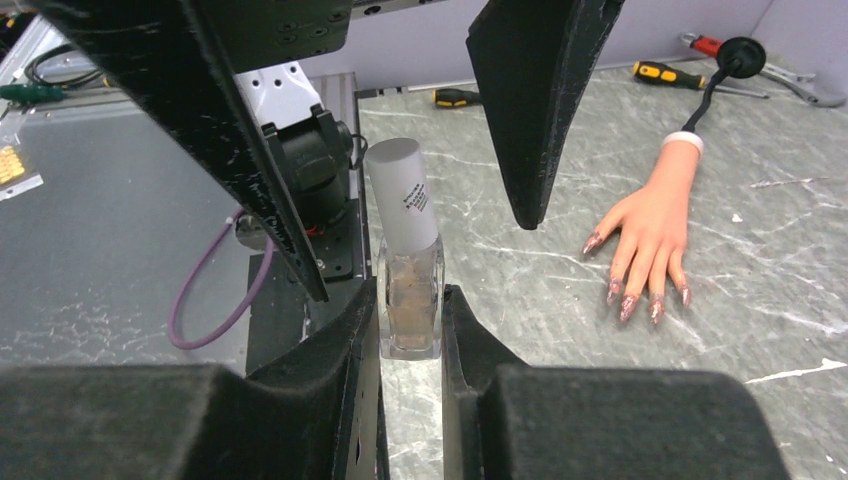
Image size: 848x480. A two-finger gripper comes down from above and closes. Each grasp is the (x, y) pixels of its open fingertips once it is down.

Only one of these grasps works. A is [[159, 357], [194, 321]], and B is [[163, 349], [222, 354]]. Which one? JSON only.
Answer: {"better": "A", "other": "finger_hits_object"}

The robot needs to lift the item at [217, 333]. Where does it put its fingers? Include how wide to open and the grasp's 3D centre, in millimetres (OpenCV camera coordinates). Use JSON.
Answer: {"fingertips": [[169, 374], [208, 329]], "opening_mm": 50, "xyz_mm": [-232, 108, 413]}

